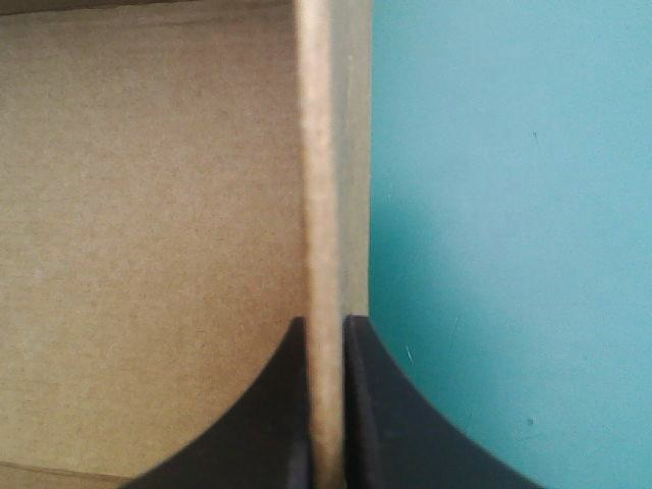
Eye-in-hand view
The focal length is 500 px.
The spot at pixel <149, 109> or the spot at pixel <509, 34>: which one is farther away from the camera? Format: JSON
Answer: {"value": "spot at pixel <509, 34>"}
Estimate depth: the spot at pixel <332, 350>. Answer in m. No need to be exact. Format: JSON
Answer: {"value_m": 0.09}
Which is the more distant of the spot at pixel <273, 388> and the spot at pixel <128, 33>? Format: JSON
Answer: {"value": "spot at pixel <128, 33>"}
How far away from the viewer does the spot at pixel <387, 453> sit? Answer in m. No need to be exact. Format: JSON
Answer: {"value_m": 0.07}
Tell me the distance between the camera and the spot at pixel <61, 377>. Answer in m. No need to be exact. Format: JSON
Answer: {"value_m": 0.17}
